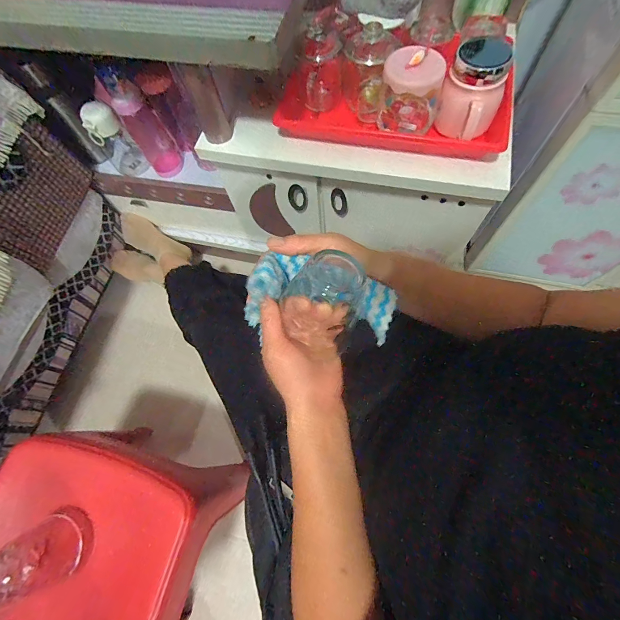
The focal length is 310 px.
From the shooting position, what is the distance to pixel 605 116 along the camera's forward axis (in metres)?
0.44

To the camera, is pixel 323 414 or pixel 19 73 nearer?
pixel 323 414

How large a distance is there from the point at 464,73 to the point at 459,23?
359mm

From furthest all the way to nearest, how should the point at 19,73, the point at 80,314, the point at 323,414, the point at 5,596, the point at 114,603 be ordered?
the point at 80,314, the point at 19,73, the point at 114,603, the point at 5,596, the point at 323,414

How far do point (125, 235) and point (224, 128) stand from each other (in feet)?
1.76

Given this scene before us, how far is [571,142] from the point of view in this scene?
48.6 centimetres

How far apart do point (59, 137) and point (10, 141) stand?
10.9 centimetres

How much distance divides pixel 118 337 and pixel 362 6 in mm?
901

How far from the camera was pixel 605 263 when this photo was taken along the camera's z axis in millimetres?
695

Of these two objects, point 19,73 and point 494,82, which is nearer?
point 494,82

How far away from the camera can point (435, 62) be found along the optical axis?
1.477 feet

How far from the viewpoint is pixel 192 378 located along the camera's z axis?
862 millimetres

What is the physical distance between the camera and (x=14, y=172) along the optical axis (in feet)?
1.96

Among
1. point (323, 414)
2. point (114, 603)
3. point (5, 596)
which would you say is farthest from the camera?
point (114, 603)

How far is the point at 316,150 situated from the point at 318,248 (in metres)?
0.34

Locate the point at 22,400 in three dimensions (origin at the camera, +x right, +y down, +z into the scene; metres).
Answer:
(-0.629, 0.198, 0.687)

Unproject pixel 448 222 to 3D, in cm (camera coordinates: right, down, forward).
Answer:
(27.8, -17.5, 61.8)

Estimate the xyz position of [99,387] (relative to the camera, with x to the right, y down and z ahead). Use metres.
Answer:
(-0.544, 0.201, 0.808)

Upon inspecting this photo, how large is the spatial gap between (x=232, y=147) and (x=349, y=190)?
0.740 ft

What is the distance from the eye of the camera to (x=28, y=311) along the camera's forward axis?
62.2 centimetres

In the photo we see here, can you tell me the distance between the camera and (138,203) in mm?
823

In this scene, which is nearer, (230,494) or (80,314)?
(230,494)

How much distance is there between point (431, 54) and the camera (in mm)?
449
